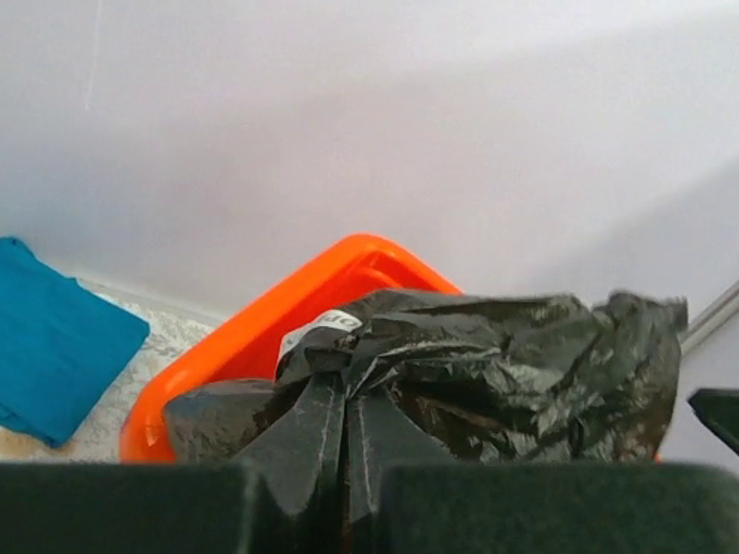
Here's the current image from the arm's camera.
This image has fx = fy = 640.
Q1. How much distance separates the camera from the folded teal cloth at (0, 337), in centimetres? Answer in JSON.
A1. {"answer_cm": 67.9}

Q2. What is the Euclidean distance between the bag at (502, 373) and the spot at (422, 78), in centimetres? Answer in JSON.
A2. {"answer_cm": 62.9}

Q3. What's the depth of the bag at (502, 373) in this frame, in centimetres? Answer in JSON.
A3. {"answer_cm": 13.6}

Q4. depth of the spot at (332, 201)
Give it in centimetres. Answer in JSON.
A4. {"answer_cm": 80.7}

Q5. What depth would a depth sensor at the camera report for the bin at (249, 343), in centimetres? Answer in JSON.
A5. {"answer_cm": 34.9}

